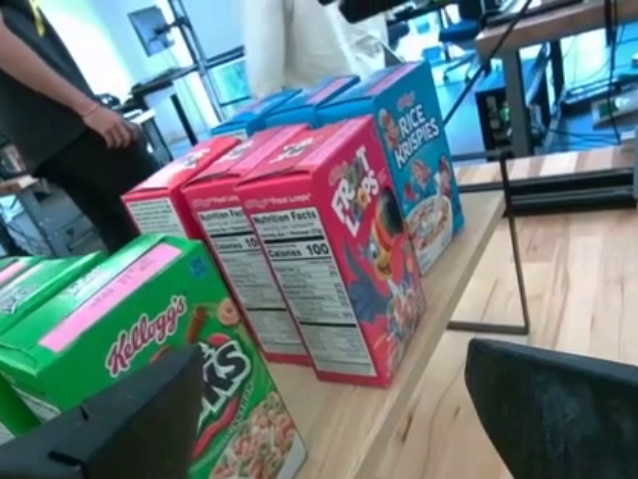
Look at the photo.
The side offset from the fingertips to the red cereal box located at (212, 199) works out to 49 mm to the left.
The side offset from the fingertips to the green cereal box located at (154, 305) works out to 57 mm to the left.
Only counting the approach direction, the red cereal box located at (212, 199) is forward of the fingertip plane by 157 mm.
